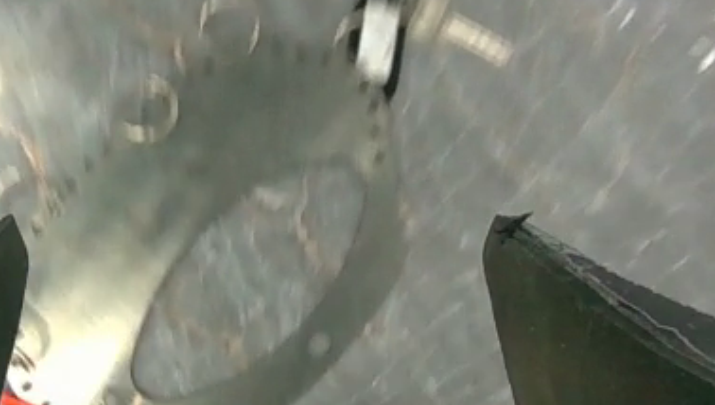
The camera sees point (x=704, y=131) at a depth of 0.368 m.
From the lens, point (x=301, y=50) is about 0.314 m away.
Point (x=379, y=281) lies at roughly 0.318 m from the camera.
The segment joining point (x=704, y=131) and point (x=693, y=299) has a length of 0.072 m.
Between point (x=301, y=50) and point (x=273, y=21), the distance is 0.016 m.
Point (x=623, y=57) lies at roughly 0.358 m from the camera.
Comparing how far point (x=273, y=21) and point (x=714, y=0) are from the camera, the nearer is point (x=273, y=21).
